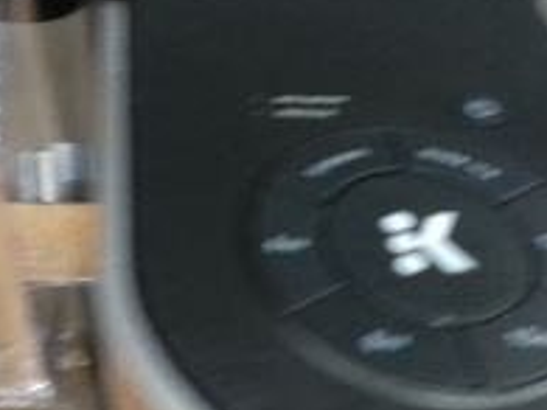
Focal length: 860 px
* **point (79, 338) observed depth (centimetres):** 36
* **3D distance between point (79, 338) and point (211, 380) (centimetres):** 24
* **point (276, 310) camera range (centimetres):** 14
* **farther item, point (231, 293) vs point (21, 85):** point (21, 85)
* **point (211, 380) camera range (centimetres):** 13
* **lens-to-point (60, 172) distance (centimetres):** 29
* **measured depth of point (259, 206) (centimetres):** 16
